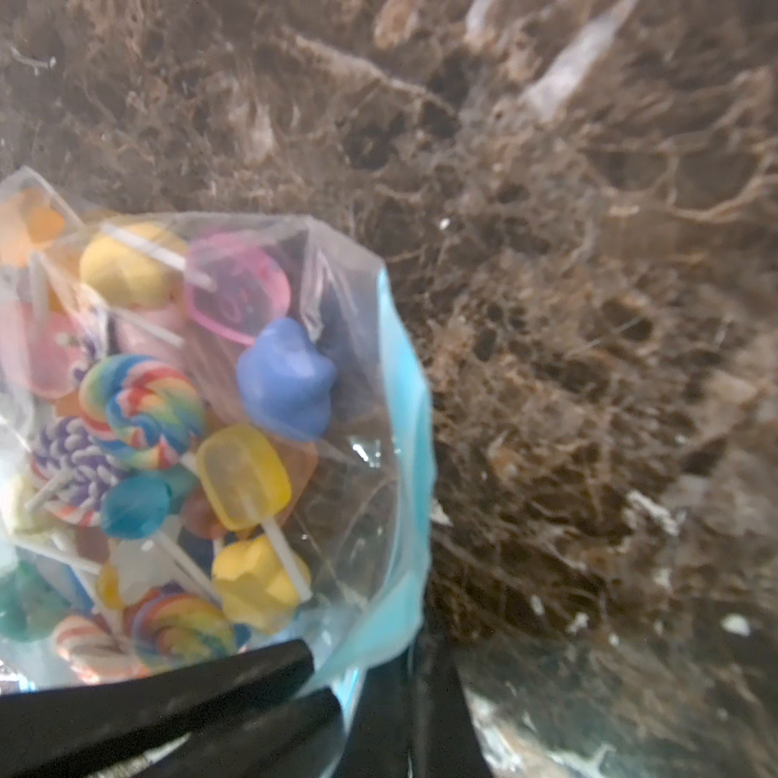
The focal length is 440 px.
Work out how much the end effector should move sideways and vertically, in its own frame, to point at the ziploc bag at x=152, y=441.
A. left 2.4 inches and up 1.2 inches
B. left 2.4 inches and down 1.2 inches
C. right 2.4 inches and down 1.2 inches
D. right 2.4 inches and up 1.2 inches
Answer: A. left 2.4 inches and up 1.2 inches
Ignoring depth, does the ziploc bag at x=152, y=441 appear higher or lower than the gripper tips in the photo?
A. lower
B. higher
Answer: B. higher
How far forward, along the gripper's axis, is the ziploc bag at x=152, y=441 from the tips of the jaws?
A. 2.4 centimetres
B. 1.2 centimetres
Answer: A. 2.4 centimetres
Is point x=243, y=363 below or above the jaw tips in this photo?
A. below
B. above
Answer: B. above
